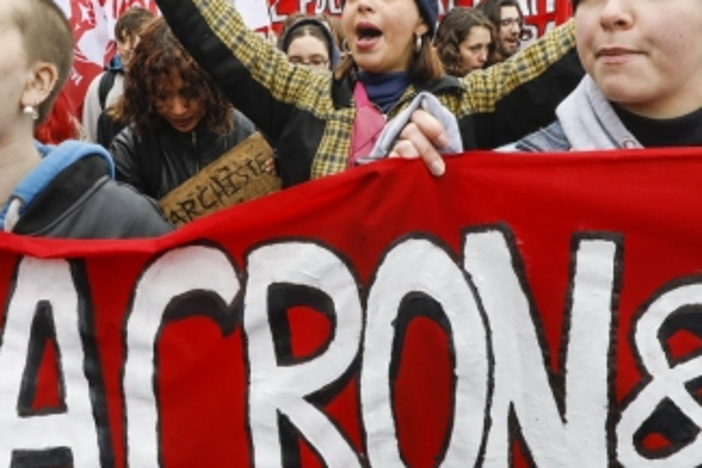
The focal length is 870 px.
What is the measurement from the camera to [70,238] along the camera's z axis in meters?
1.79

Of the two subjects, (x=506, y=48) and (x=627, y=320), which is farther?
(x=506, y=48)

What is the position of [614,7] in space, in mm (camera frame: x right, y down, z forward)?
(499, -432, 1688)

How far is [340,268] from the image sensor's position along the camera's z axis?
1703mm

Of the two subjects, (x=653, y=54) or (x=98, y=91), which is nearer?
(x=653, y=54)

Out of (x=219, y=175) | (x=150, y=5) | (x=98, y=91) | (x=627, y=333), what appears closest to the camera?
(x=627, y=333)

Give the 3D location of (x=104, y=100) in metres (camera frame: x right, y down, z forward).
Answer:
(-1.36, -0.74, 4.69)

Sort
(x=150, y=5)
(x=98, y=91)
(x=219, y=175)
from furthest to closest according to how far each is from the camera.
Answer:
1. (x=150, y=5)
2. (x=98, y=91)
3. (x=219, y=175)

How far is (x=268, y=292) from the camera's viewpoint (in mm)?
1706

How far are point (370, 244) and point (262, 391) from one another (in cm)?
35

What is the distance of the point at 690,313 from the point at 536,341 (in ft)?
0.94

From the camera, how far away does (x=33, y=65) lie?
1843 mm

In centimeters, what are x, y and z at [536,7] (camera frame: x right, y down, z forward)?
(114, -141, 546)

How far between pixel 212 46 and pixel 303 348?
98cm

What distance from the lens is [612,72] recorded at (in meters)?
1.71

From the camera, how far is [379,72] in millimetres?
2498

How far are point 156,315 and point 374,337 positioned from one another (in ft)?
1.41

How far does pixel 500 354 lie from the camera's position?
168 centimetres

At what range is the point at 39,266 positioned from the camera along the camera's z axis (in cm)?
169

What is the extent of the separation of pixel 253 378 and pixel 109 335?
0.98 ft

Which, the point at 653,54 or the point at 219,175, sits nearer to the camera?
the point at 653,54

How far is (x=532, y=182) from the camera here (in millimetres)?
1701

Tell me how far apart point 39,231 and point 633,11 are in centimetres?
126
